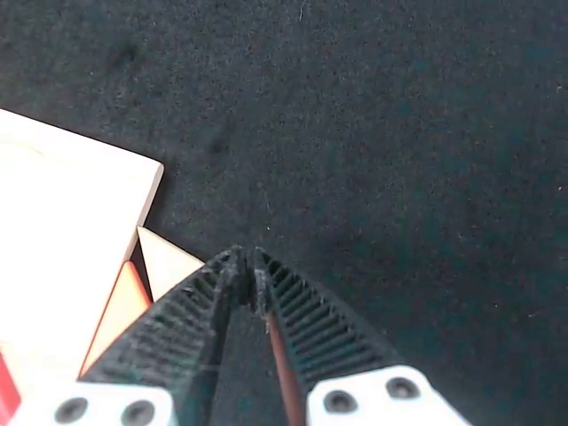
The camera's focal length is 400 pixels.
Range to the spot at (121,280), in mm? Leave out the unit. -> 162
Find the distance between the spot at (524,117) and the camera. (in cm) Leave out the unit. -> 18.6
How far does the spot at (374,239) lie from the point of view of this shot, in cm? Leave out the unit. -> 17.5
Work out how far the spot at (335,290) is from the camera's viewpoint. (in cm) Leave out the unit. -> 17.1
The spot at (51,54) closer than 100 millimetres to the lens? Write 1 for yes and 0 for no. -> 0
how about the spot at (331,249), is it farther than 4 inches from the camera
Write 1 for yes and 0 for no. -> 1
